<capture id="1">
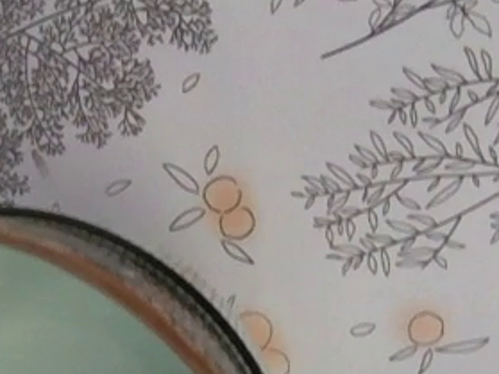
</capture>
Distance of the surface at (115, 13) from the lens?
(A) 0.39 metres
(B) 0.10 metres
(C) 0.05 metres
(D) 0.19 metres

D

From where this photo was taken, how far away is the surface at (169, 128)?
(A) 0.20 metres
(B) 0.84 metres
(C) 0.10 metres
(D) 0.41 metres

A

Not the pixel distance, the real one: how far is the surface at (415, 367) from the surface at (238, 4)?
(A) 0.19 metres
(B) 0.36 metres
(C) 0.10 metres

C

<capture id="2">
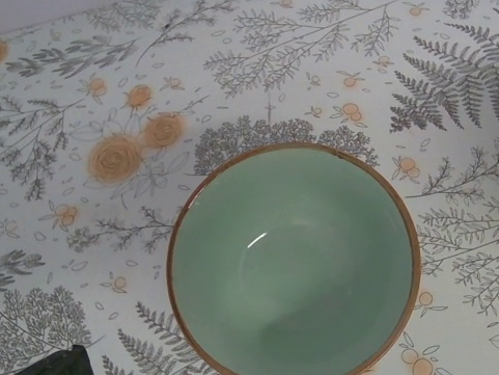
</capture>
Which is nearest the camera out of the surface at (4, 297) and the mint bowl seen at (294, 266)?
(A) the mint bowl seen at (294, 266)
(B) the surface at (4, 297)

A

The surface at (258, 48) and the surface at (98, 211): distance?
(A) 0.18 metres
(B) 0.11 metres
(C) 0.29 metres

A

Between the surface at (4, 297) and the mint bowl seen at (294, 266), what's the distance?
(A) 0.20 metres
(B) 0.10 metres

A

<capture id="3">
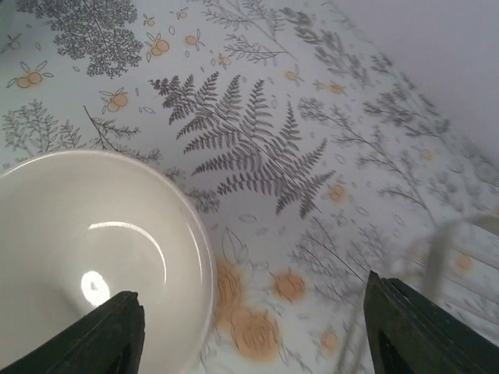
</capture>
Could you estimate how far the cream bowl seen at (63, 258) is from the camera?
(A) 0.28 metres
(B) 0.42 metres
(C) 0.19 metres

C

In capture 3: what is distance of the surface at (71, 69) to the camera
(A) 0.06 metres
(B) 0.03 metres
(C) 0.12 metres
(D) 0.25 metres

D

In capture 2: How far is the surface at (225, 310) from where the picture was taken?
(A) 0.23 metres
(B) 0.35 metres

A

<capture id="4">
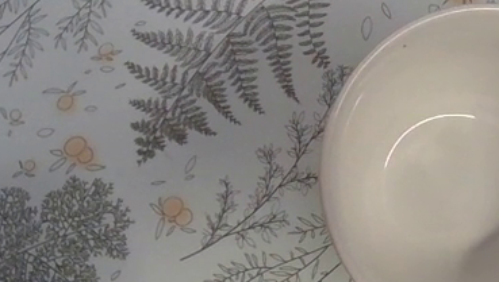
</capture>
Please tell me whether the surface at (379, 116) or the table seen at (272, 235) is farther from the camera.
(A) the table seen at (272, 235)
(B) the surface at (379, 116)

A

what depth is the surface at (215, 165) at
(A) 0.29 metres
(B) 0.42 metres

A

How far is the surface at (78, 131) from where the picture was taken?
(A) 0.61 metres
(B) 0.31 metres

B

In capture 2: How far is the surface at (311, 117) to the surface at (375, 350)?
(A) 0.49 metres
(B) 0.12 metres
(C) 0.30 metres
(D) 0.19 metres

D

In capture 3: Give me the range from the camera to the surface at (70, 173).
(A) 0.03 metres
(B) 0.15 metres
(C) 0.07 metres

B

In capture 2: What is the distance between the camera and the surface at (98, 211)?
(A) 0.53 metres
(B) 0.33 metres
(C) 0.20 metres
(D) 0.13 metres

B

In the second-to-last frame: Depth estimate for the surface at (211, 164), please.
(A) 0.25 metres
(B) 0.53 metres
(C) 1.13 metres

A

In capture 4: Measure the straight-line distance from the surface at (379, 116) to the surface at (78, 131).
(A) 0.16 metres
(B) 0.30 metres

A

